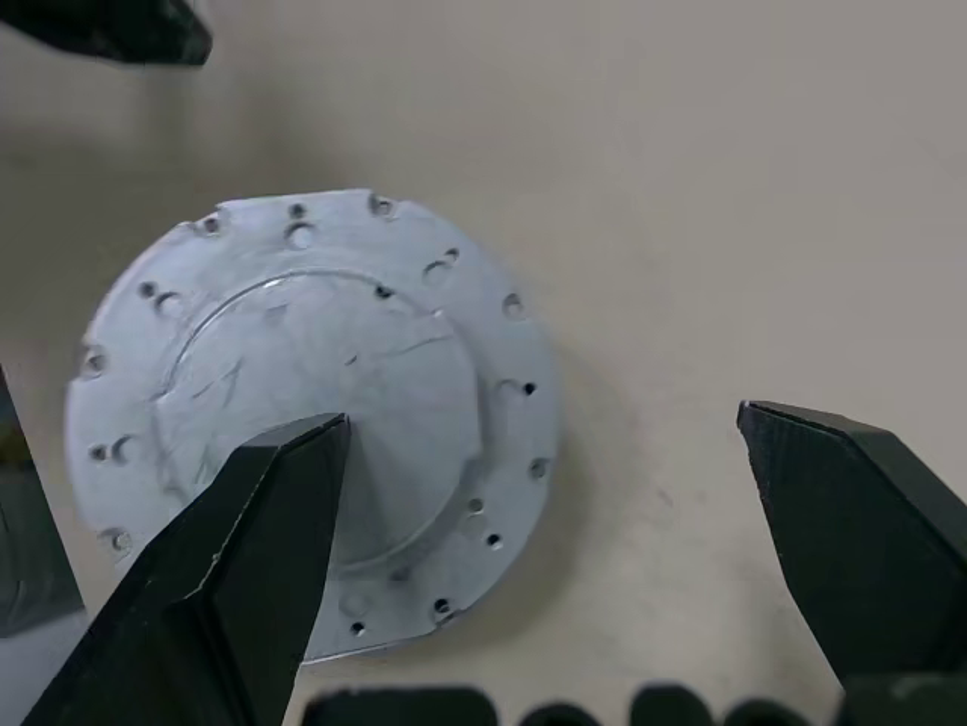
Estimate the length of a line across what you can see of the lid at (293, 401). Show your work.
Actual span ~ 8.8 cm
Edge pixels: (96, 315), (541, 511)
Span in the image = sqrt((541 - 96)**2 + (511 - 315)**2) = 486 px
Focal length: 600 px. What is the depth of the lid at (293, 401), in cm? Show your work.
Distance from the camera = focal length * actual span / span in the image = 600 * 8.8 / 486 = 10.9 cm
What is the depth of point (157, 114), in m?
0.179
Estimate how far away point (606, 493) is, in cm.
15.2
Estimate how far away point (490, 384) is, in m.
0.108
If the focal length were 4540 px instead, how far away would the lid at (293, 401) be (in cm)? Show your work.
Distance from the camera = focal length * actual span / span in the image = 4540 * 8.8 / 486 = 82.2 cm
